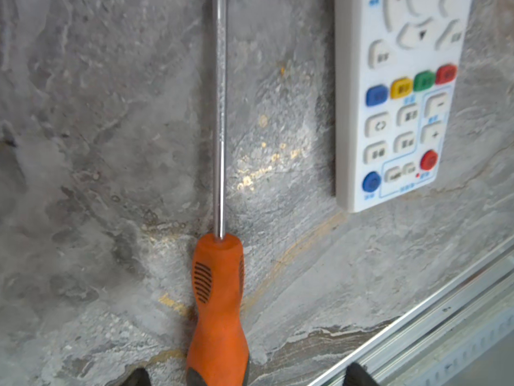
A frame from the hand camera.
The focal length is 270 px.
Question: Reading this image like a line of Arabic text, which would you reach first, the orange-handled screwdriver @ column 217, row 336 or the aluminium rail @ column 454, row 332?
Answer: The aluminium rail.

Question: Would you need to subtract from the aluminium rail @ column 454, row 332's x-coordinate to reach the centre's x?
Answer: Yes.

